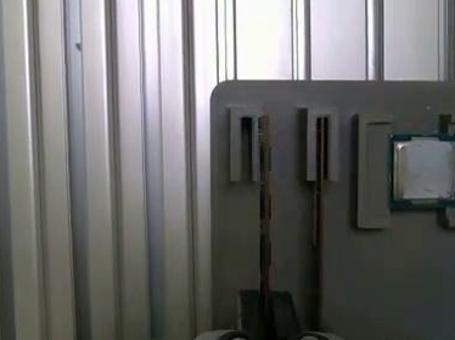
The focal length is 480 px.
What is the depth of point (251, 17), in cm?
25.0
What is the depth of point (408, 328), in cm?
25.4
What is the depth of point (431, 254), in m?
0.252
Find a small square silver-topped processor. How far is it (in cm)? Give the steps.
Pixel: (425, 160)
Opposite edges: (425, 137), (425, 204)
Span in pixels = 204 - 137 = 67 px
Real span ≈ 3.3 cm
Distance from the camera = focal length × real span / span in pixels = 480 × 3.3 / 67 = 23.6 cm
